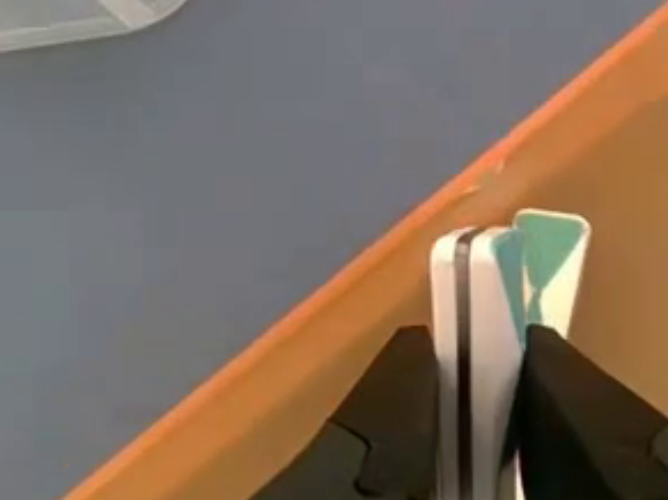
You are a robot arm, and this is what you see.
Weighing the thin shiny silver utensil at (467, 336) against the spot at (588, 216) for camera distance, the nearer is the thin shiny silver utensil at (467, 336).
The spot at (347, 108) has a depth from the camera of 6 inches.
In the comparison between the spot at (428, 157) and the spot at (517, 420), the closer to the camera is the spot at (517, 420).
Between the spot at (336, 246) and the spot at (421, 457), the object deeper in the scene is the spot at (336, 246).
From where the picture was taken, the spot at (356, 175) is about 6 inches away.
